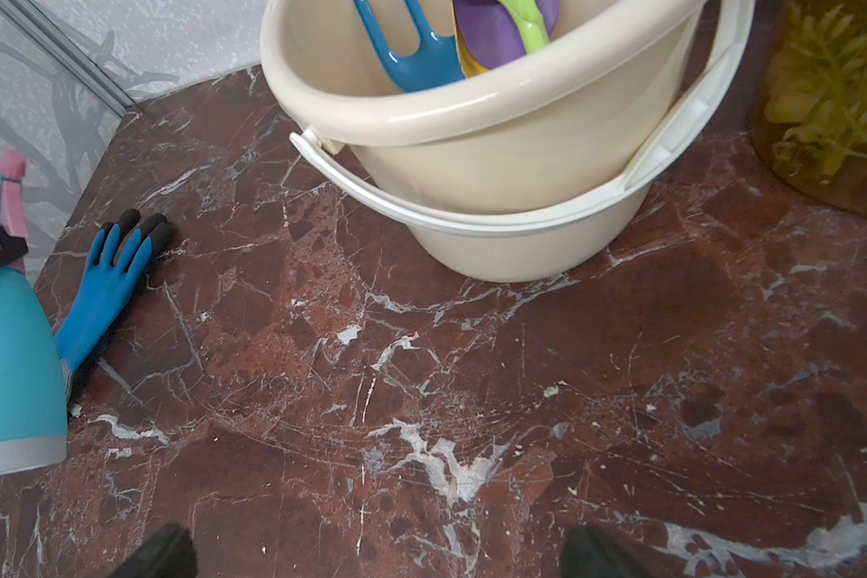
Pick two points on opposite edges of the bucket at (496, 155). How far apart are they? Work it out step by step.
Physical span ≈ 19.2 cm
Edges: (279, 102), (718, 102)
Apparent span = 718 − 279 = 439 px
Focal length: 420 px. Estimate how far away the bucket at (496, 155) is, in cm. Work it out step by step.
Depth = focal length × physical span ÷ apparent span = 420 × 19.2 ÷ 439 = 18.4 cm
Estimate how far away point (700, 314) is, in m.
0.248
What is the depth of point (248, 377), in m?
0.372
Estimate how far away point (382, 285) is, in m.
0.351
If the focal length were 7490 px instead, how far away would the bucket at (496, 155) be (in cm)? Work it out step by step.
Depth = focal length × physical span ÷ apparent span = 7490 × 19.2 ÷ 439 = 327.6 cm
